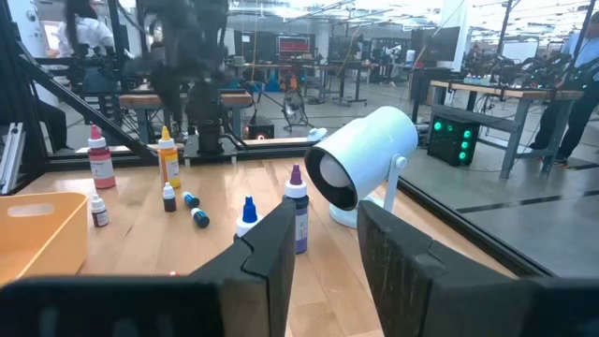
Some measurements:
| range to point (495, 183) | 2.51 metres. |
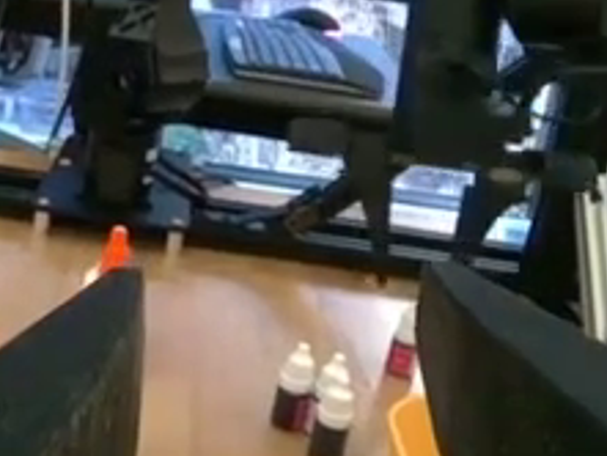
| range to point (177, 114) | 0.70 metres. |
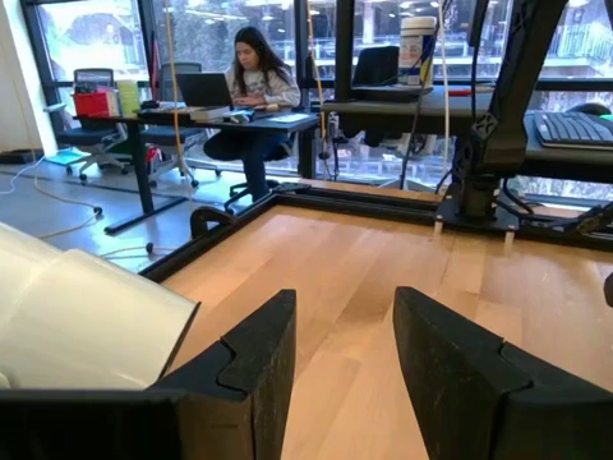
| range to point (129, 238) | 2.68 metres. |
